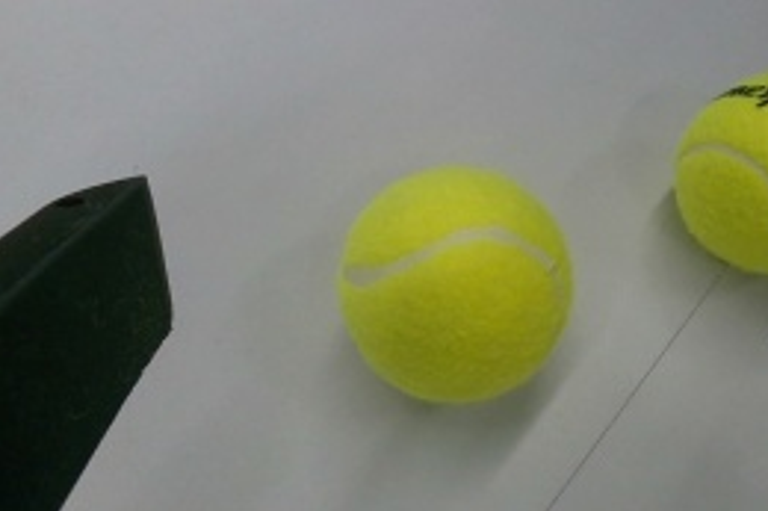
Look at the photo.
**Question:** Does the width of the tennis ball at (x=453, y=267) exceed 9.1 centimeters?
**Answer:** no

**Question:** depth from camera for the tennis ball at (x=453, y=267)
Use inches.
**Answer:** 6.1 inches

